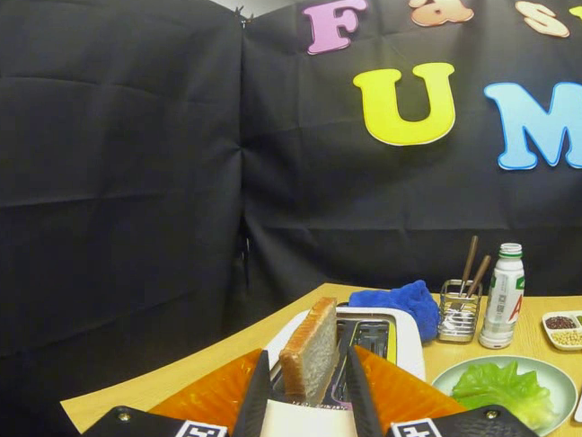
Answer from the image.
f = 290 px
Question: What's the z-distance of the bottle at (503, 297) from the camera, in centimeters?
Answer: 35.2 cm

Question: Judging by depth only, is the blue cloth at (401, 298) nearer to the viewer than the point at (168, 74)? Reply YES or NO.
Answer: YES

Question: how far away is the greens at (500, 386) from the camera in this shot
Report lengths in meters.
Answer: 0.231 m

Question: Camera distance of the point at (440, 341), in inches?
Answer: 17.0 in

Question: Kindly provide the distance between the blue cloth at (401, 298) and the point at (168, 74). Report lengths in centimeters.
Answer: 98.8 cm

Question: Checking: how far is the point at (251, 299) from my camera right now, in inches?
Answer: 43.9 in

